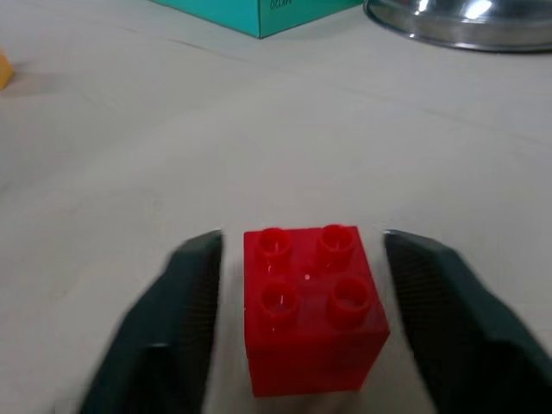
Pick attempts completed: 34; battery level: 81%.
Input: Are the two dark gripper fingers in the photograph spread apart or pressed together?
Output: Spread apart
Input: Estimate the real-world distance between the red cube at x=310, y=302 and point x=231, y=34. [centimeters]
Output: About 28.0cm.
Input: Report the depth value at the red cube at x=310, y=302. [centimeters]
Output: I'd estimate 8.2cm.
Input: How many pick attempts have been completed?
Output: 34 pick attempts
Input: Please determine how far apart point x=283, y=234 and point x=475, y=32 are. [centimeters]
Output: My estimate is 27.8cm.
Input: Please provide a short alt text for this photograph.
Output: A red studded toy brick rests on a pale surface between two dark gripper fingers.
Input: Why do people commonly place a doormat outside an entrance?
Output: A doormat allows people to wipe dirt and moisture from their shoes before they enter.
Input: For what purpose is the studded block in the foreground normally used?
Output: It is normally used as a toy for building structures by joining it with other bricks.
